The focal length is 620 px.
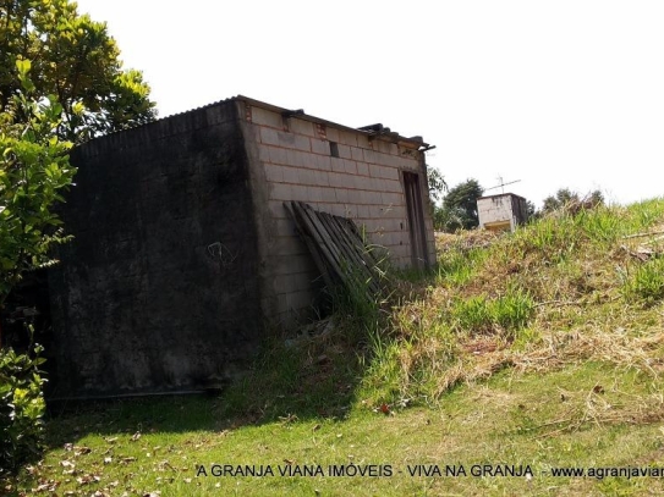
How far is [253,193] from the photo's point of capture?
7354 millimetres

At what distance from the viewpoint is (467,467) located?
423 centimetres

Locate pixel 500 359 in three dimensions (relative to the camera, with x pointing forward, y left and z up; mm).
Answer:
(5938, -1612, -1062)

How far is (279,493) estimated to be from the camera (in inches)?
171

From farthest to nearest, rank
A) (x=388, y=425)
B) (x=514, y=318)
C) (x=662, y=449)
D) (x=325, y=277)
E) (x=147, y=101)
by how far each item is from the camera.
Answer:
(x=147, y=101) > (x=325, y=277) > (x=514, y=318) > (x=388, y=425) > (x=662, y=449)

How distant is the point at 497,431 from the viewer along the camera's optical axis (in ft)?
15.6

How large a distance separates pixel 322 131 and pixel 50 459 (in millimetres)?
5398

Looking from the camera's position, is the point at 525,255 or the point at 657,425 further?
the point at 525,255

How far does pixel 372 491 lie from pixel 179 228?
460 cm

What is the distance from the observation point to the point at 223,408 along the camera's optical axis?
6.68 meters

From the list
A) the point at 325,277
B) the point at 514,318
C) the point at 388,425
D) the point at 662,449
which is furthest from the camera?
the point at 325,277

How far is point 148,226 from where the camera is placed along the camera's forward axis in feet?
26.1

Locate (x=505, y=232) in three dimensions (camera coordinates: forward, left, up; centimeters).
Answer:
(1002, -280, 26)

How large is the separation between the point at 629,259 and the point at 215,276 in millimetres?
4896

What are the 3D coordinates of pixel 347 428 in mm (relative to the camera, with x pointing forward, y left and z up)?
(5487, -140, -1580)

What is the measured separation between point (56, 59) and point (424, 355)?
35.3ft

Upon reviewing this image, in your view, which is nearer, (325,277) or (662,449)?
(662,449)

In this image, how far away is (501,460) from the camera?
421cm

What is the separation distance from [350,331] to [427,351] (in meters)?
1.11

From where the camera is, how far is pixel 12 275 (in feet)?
13.6

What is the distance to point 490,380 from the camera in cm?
571

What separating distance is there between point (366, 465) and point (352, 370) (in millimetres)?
1865

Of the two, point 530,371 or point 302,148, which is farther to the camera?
point 302,148
